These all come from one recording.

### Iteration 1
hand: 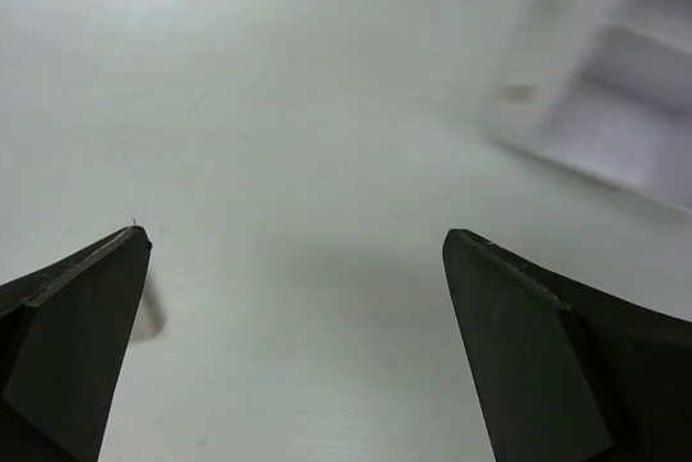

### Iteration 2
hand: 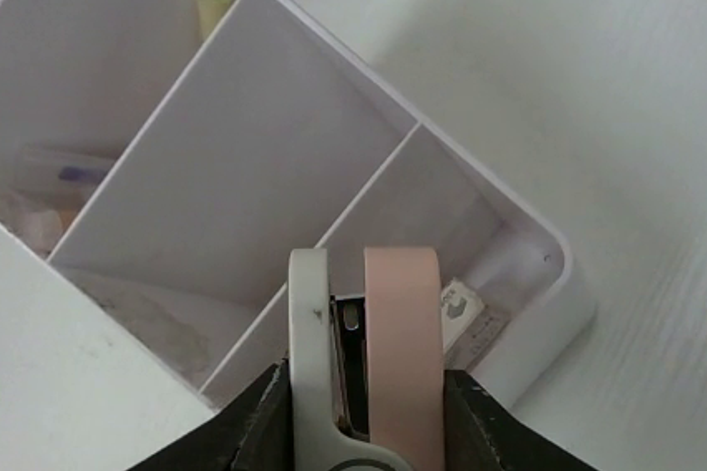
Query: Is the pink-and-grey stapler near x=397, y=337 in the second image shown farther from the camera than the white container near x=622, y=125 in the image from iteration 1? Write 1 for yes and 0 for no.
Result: 0
